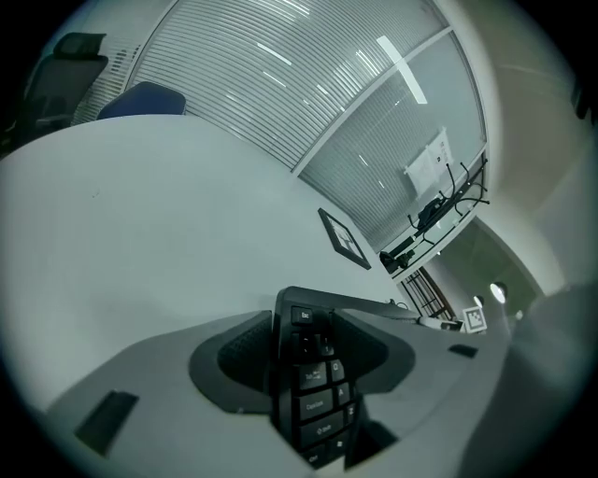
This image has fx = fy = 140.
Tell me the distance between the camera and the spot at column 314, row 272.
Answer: 20.0 cm
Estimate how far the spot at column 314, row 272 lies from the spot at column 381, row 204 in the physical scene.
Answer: 95.3 cm
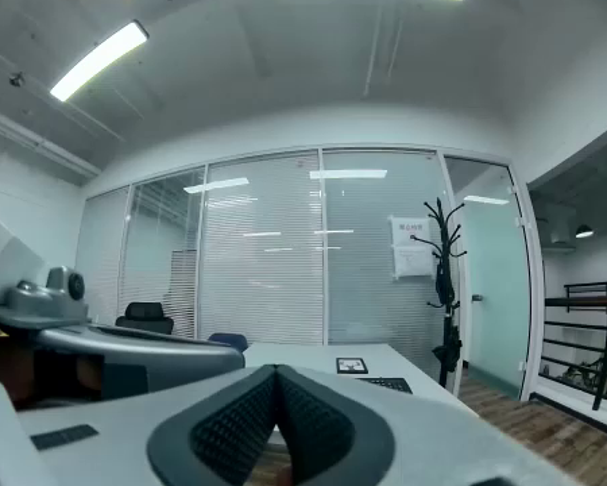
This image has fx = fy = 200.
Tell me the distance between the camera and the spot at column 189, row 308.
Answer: 152.5 cm
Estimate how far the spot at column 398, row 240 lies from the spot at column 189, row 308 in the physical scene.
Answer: 181.2 cm
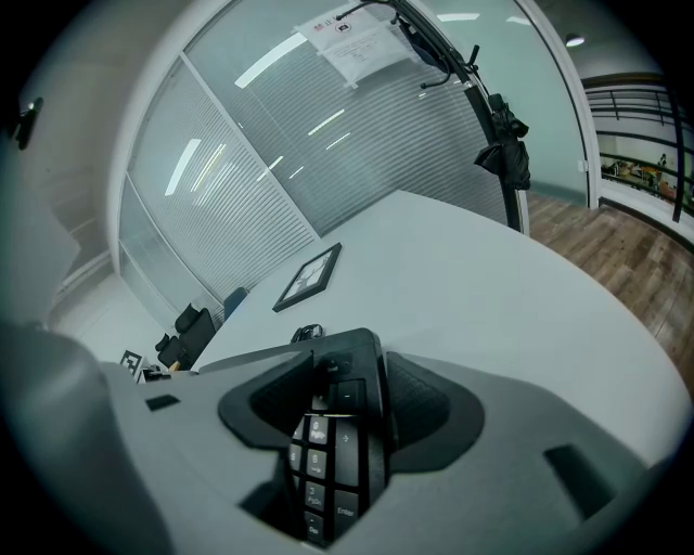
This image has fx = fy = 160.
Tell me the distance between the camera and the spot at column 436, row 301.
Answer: 13.1 cm
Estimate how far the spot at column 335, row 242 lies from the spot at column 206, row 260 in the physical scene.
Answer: 107.6 cm
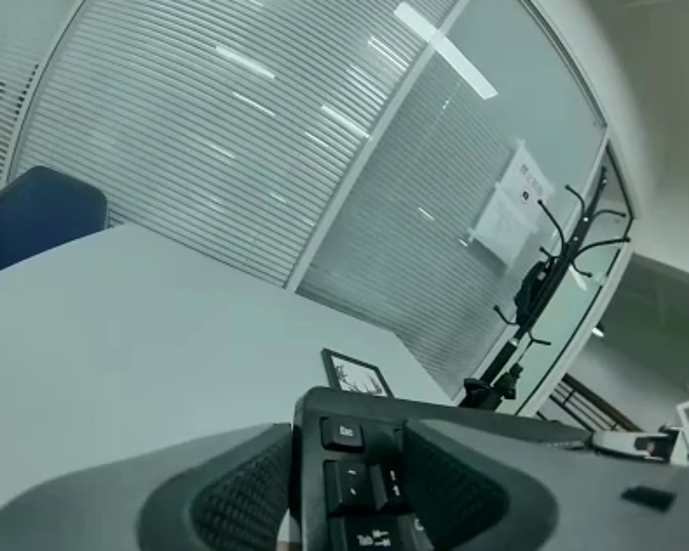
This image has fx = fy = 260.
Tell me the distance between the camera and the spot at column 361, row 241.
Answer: 88.3 cm
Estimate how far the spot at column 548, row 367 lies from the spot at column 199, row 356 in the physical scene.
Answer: 217.4 cm
